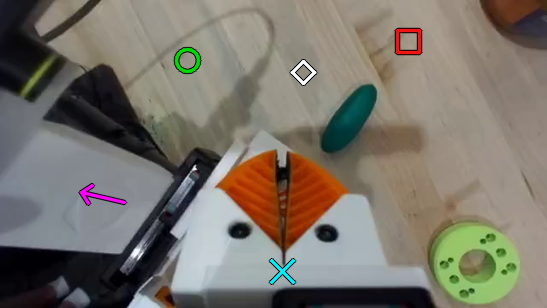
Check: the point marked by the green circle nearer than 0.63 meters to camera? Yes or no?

Yes

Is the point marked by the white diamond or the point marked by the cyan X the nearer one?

point marked by the cyan X

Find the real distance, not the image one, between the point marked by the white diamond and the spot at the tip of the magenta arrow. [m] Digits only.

0.279

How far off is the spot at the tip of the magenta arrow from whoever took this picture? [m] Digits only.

0.154

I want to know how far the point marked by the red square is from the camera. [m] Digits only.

0.357

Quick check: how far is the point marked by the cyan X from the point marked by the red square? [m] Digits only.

0.341

